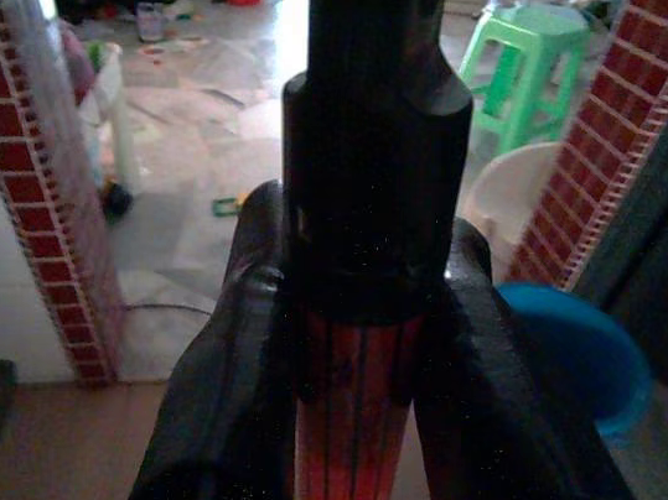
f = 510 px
Does the camera see point (22, 92) at a greater distance than point (149, 381)?
A: Yes B: No
B
Does the camera see point (101, 76) at a greater distance than point (285, 334)?
A: No B: Yes
B
Give the depth of point (651, 155) relative to the camera.
A: 153.2 cm B: 84.8 cm C: 276.7 cm
B
Tell me if point (107, 407) is nearer to the camera than 200 cm.
A: No B: Yes
B
If I'm looking through this camera, how far away is point (648, 490)?
A: 64.9 cm B: 128.9 cm C: 91.4 cm D: 46.0 cm
C
Please compute the straight-line distance between point (285, 334) and point (101, 76).
A: 116.6 cm B: 82.2 cm
A
